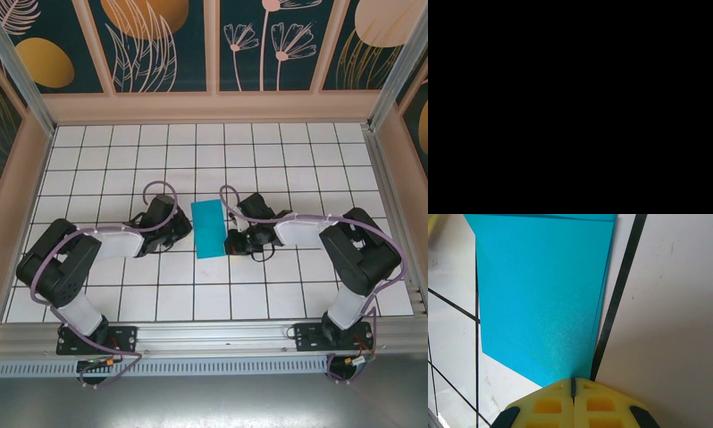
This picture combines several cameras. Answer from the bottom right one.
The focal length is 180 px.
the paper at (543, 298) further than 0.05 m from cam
yes
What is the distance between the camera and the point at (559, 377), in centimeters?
Approximately 9.9 cm.
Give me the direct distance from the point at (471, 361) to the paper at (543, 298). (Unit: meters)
0.108 m
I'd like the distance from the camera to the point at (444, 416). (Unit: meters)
I'd say 0.234 m.
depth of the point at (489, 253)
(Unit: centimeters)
Somewhere near 10.9 cm.
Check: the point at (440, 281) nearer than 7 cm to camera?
no
